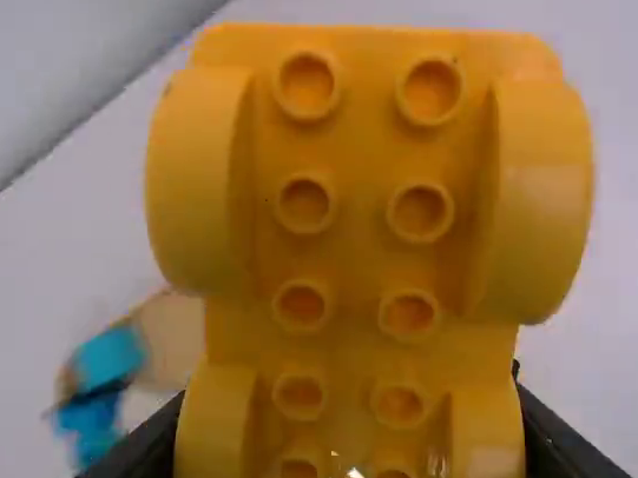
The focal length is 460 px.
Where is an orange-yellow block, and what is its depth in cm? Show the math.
Location: (368, 194)
Endpoints: (164, 273), (574, 273)
Span in pixels = 574 - 164 = 410 px
True span ~ 5.6 cm
Depth = focal length * true span / span in pixels = 460 * 5.6 / 410 = 6.3 cm
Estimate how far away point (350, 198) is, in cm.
6.8
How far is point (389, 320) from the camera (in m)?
0.071
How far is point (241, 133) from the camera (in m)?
0.062
